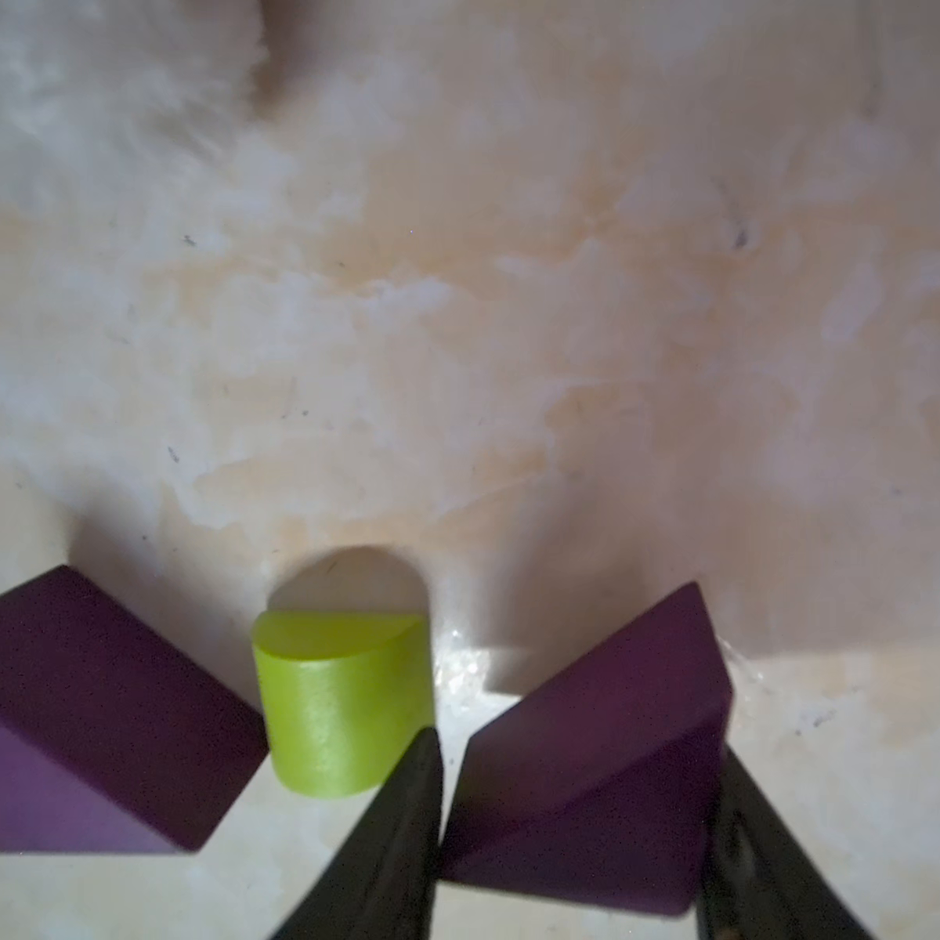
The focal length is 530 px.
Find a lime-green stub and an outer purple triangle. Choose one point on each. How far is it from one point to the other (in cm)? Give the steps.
Lime-green stub: pixel (343, 667), depth ≈ 9.9 cm
Outer purple triangle: pixel (594, 768), depth ≈ 8.2 cm
Gap across the image ≈ 4.6 cm
Depth gap = 9.9 - 8.2 = 1.7 cm
Distance = sqrt(gap across the image^2 + depth gap^2) = sqrt(4.6^2 + 1.7^2) = 4.9 cm
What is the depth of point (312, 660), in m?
0.10
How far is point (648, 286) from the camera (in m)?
0.10
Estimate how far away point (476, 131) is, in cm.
9.1
